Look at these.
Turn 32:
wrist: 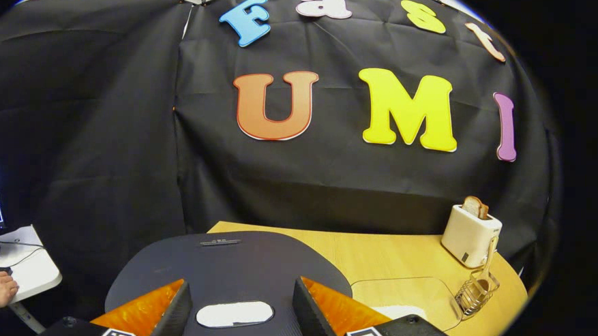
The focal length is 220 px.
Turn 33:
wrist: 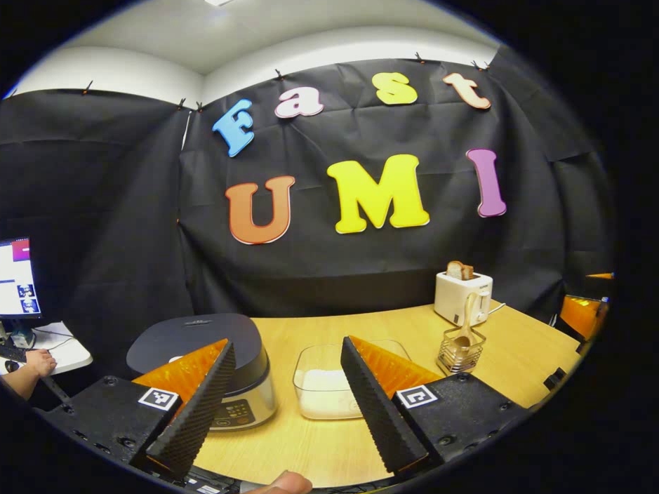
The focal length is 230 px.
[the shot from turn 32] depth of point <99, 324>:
3.9 cm
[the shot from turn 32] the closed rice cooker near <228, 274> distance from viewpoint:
16.5 cm
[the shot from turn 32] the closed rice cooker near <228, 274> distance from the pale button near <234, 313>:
5.9 cm
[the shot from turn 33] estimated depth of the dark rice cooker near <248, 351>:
24.0 cm
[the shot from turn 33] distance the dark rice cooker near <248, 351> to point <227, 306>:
72.5 cm
